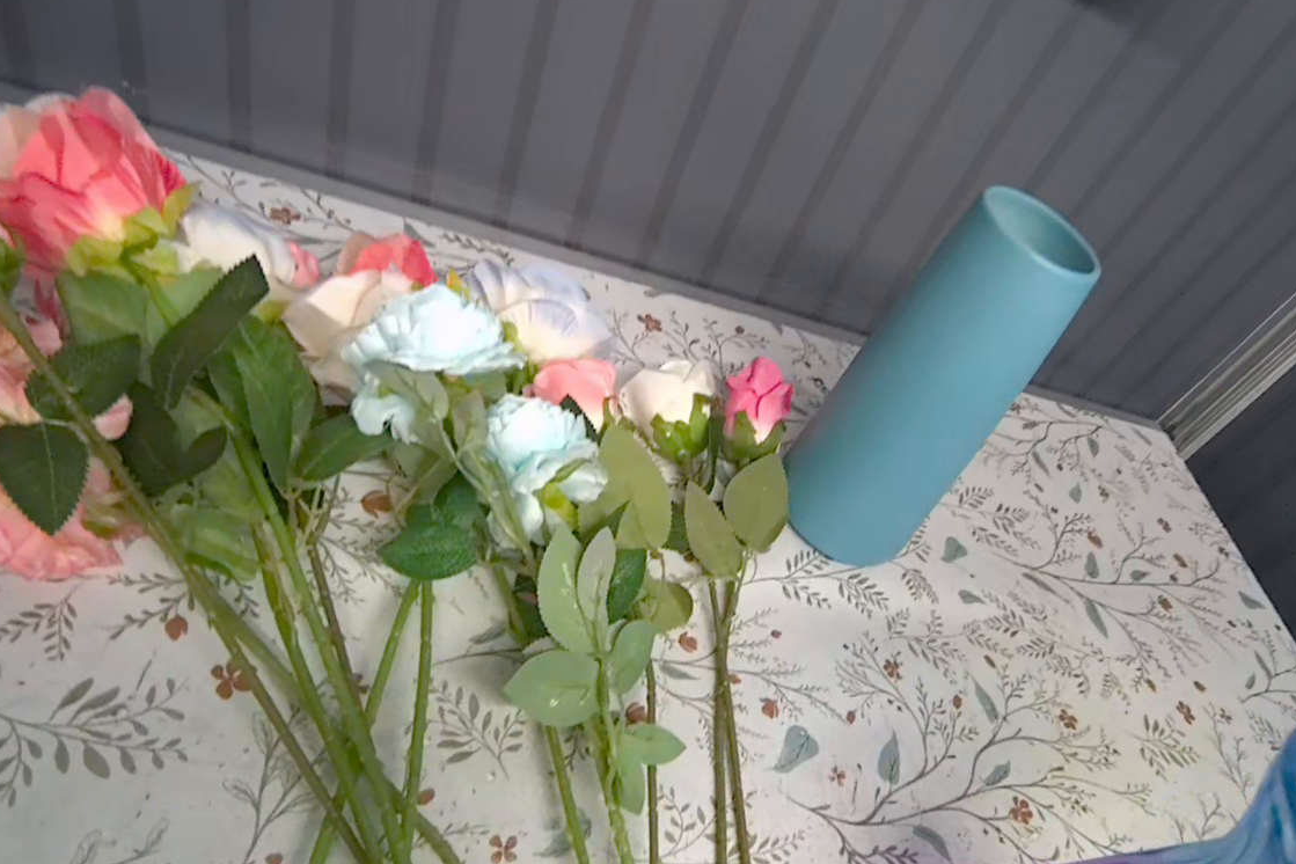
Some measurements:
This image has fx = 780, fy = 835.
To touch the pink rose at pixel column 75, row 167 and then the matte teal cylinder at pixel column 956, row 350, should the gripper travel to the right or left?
right
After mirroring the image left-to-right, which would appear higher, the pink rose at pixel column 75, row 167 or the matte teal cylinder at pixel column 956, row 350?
the pink rose
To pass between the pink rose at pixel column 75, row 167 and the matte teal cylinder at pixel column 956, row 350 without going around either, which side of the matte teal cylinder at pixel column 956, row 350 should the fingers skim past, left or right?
left
